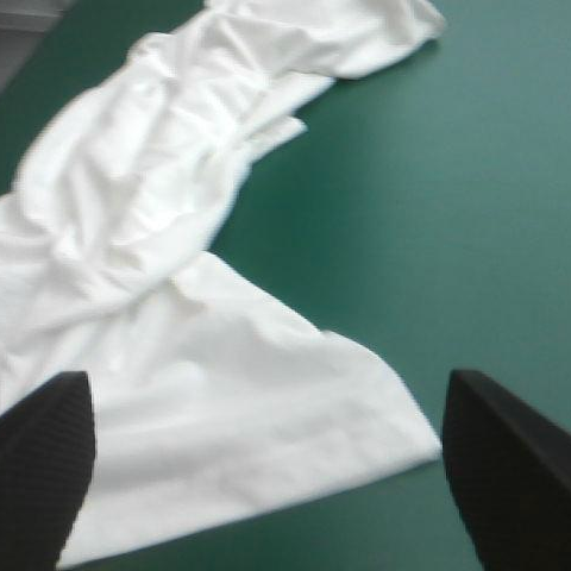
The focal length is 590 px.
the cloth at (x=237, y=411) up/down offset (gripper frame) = Down 92 mm
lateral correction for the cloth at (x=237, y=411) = Left 14 mm
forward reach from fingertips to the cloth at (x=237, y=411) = 128 mm
